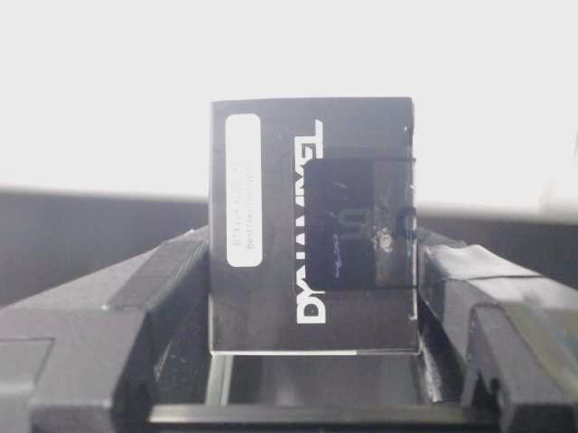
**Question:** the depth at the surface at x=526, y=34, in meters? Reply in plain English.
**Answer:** 0.228 meters or so.

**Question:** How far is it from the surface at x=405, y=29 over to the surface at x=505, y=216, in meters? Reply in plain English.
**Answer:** Looks like 0.083 meters.

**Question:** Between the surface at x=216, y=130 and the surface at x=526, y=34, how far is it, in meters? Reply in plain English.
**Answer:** They're about 0.150 meters apart.

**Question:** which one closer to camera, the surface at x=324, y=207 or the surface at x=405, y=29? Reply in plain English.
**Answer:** the surface at x=324, y=207

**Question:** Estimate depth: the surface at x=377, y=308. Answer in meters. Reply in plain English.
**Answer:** 0.135 meters.

